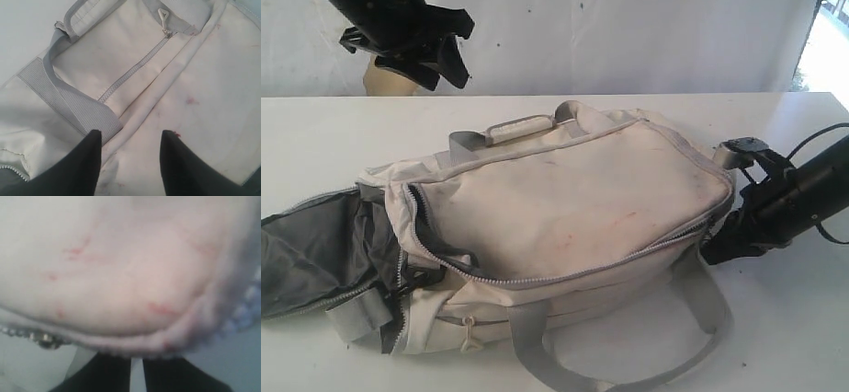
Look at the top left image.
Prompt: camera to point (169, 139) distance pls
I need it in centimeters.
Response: Its depth is about 10.2 cm.

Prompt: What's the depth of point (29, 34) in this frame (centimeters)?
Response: Close to 30.6 cm.

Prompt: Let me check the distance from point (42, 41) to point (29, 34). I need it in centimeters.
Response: Roughly 2.0 cm.

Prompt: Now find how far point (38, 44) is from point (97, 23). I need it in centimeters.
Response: Around 9.9 cm.

